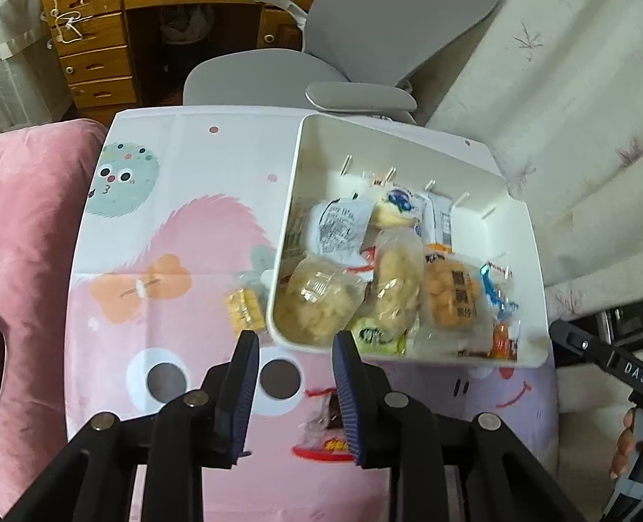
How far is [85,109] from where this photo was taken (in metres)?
0.99

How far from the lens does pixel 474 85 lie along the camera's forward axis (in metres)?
0.46

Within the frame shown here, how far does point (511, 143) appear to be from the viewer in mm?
487

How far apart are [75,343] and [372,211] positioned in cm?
34.9

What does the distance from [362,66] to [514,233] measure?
21.25 inches

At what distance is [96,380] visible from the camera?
0.24m

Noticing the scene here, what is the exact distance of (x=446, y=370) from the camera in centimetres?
33.7

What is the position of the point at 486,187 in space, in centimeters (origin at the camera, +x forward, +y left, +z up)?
(38.8, -23.3, 10.2)

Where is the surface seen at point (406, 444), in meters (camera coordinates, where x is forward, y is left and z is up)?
(0.063, -0.021, -0.043)

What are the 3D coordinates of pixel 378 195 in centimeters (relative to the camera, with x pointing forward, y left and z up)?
(35.8, -6.7, 7.6)

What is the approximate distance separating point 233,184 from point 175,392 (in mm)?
244

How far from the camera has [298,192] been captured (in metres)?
0.37

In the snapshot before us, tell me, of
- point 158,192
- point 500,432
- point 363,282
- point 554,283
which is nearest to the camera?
point 500,432

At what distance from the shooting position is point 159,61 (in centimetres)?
111.6

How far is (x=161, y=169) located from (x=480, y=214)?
1.497 feet

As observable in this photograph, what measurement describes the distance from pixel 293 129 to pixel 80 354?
39.4 cm

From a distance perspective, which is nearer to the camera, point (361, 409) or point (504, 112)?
point (361, 409)

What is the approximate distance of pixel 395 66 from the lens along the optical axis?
0.57 m

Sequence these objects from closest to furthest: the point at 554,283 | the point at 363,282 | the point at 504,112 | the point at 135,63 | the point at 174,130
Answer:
1. the point at 363,282
2. the point at 174,130
3. the point at 554,283
4. the point at 504,112
5. the point at 135,63

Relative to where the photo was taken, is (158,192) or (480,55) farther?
(480,55)

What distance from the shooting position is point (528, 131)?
0.44m

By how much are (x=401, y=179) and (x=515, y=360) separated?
276 mm

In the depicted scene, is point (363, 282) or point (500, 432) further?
point (363, 282)
